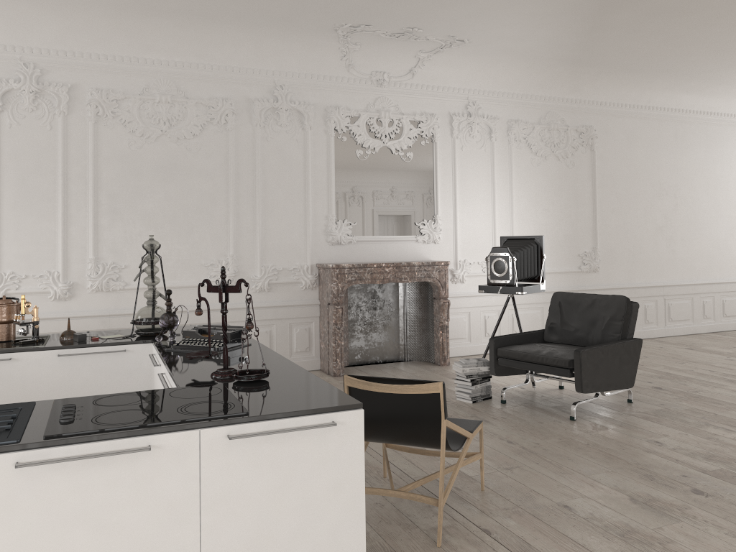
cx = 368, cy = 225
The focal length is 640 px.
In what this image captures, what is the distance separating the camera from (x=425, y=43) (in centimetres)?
750

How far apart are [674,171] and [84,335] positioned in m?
8.80

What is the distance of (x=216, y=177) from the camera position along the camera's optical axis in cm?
702

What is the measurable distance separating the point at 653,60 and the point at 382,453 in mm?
6564

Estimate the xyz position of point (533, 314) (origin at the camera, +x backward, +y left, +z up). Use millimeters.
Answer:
(-8592, -2240, -1207)

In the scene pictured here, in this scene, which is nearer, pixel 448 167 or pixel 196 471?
pixel 196 471

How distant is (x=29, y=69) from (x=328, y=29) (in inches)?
121

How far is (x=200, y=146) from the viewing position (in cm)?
697

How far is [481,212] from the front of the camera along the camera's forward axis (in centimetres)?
834

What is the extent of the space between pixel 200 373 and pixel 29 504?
1.05m

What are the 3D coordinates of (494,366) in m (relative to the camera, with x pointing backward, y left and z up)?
(-5.78, -1.15, -1.29)

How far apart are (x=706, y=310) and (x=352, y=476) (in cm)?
928

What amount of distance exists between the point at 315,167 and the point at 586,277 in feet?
13.9

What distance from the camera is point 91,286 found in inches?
254

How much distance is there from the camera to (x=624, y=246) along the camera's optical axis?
928 cm

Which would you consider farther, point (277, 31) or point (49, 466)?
point (277, 31)

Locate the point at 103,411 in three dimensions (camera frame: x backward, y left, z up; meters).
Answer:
(-2.20, 0.91, -0.65)

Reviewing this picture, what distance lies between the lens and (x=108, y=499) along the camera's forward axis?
76.6 inches

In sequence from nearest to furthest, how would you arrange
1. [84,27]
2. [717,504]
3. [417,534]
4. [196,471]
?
[196,471] < [417,534] < [717,504] < [84,27]

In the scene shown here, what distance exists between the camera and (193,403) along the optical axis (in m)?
2.29

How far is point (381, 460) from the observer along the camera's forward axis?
428cm

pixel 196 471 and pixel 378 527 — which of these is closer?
pixel 196 471

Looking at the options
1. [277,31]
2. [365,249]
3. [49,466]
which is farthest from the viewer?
[365,249]
